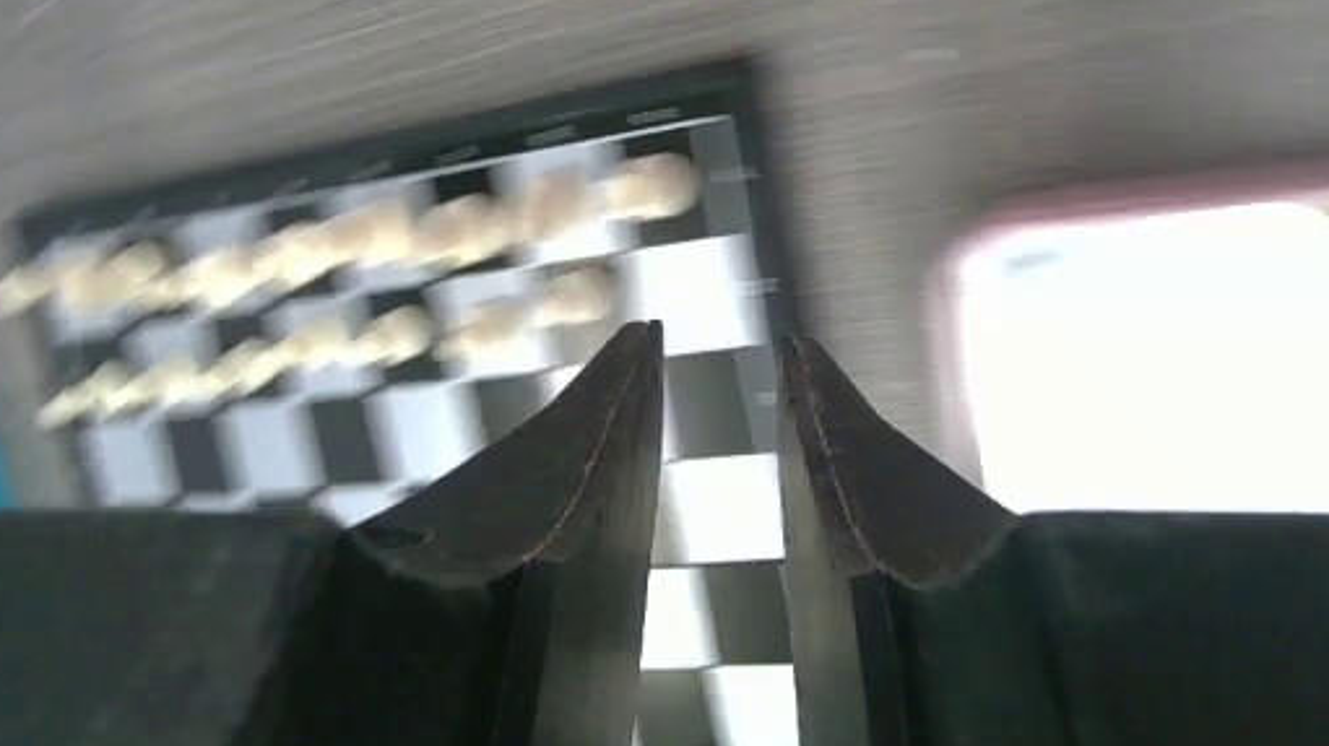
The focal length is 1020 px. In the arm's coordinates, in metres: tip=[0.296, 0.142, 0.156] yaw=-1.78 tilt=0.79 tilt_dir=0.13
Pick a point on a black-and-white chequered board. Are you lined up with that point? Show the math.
Black-and-white chequered board: pixel (347, 443)
Going straight down, the gripper lands at: (886, 236)
Offset right in the image ~ -0.169 m
Offset up in the image ~ -0.075 m
Image right, in the arm's axes = (cos(yaw), sin(yaw)) = (cos(-1.78), sin(-1.78)) = (-0.208, -0.978)
Image up, in the arm's axes = (-sin(yaw), cos(yaw)) = (0.978, -0.208)
Move = offset right * image right + offset up * image up = -0.169 * (-0.208, -0.978) + (-0.075) * (0.978, -0.208) = (-0.038, 0.181) m
Target = tip + move = (0.296, 0.142) + (-0.038, 0.181) = (0.258, 0.323) m
Length of the move = sqrt((-0.038)**2 + 0.181**2) = 0.185 m
Lined up (within 0.02 m)? 0.185 >= 0.02, so no
